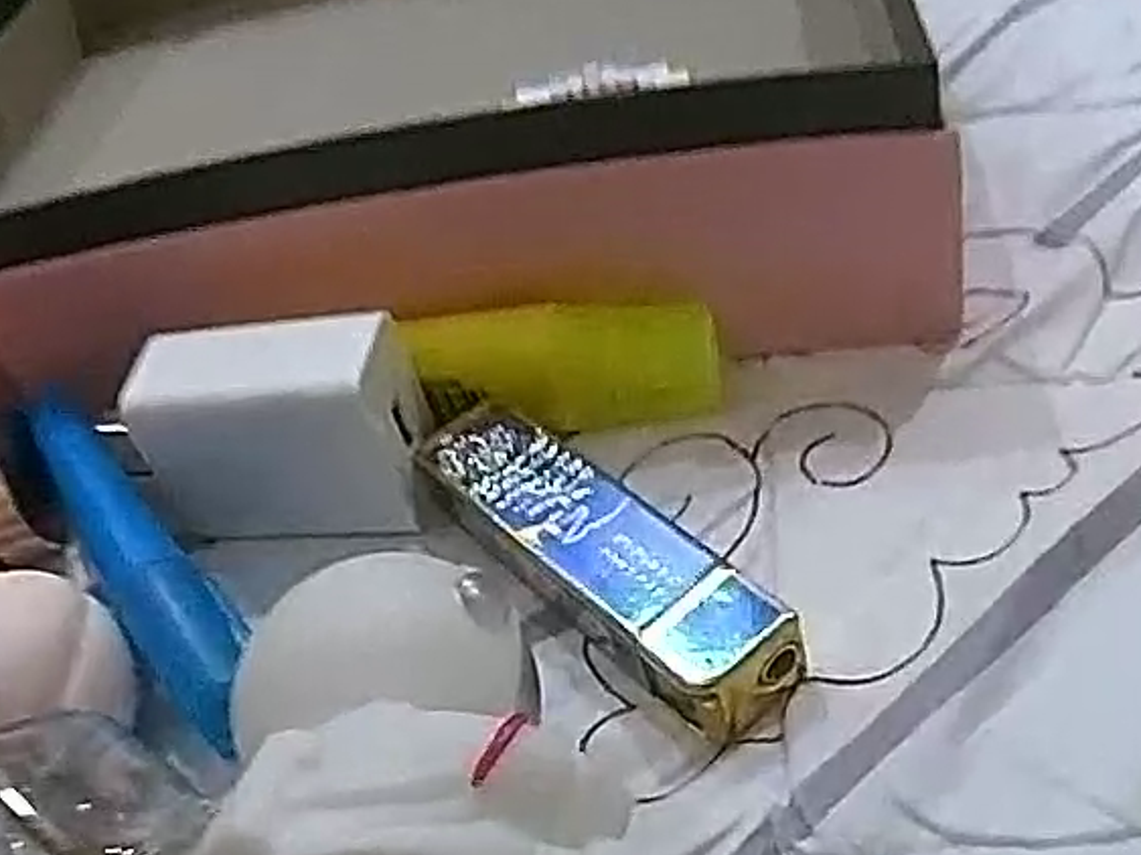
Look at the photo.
1. Is the white cube at (268, 416) less broad than 2 cm?
nope
2. Which way must the yellow tube move to reach the white cube at (268, 416), left or right?
left
3. For a robot that picked up the blue case at (136, 558), which way would it carry it to reach the yellow tube, left or right in the frame?
right
4. Toward the blue case at (136, 558), does the white cube at (268, 416) need to move up or down in the image?
down
5. If the yellow tube were slid to the blue case at (136, 558), which way would it move in the image, down or up?
down
